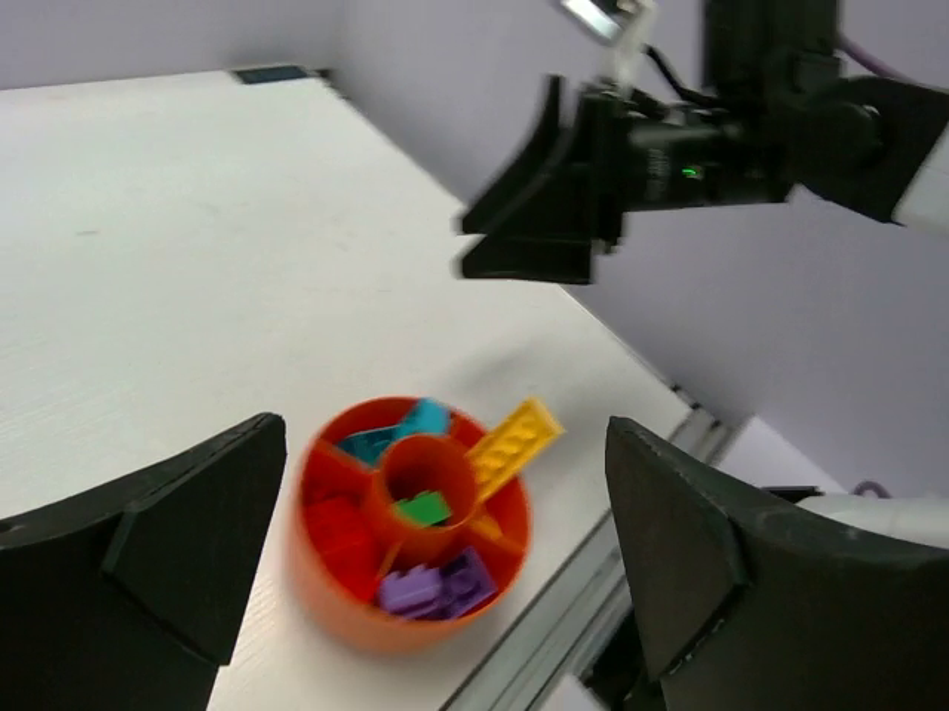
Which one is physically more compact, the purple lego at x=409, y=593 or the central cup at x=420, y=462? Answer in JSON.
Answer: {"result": "purple lego"}
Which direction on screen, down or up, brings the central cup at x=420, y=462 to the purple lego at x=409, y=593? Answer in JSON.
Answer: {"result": "down"}
